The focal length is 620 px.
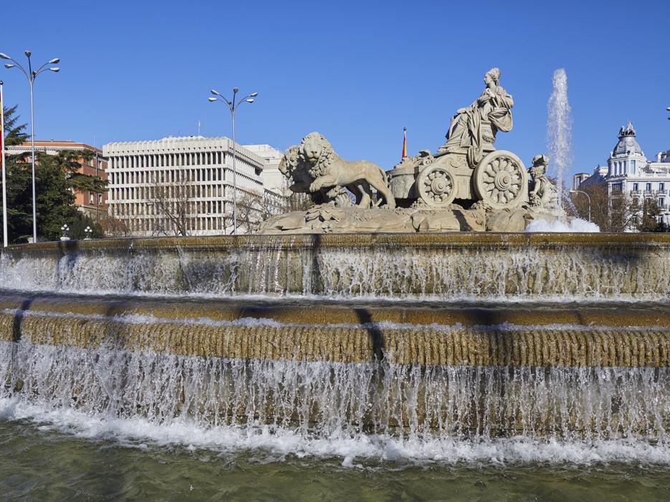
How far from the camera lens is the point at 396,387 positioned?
564 centimetres

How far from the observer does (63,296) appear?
8692mm

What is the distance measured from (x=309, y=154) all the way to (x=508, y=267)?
5.12 metres

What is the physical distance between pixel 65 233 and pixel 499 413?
55.1 metres

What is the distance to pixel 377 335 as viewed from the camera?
5429mm

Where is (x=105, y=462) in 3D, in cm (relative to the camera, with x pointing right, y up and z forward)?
(-197, -181, 524)

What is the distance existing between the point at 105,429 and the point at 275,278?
397 cm

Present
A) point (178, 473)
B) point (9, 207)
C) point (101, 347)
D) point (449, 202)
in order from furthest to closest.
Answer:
point (9, 207)
point (449, 202)
point (101, 347)
point (178, 473)

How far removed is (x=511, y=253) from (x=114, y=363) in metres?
5.56

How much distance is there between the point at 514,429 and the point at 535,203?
8.97 meters

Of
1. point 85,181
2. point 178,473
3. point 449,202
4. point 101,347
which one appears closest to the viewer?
point 178,473

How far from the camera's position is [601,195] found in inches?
2556

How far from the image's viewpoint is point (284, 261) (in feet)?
30.9

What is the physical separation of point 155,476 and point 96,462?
673mm

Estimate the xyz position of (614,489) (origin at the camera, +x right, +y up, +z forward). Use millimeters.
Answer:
(2095, -1787, 4703)

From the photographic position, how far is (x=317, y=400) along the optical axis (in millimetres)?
5791

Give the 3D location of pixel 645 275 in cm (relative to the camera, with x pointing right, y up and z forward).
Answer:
(439, -35, 890)

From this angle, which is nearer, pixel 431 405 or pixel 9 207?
pixel 431 405

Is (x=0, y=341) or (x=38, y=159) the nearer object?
(x=0, y=341)

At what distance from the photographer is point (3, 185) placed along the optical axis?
2942 centimetres

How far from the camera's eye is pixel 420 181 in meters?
13.3

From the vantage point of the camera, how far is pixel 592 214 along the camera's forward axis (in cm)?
6147

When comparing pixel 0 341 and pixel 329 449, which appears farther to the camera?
pixel 0 341
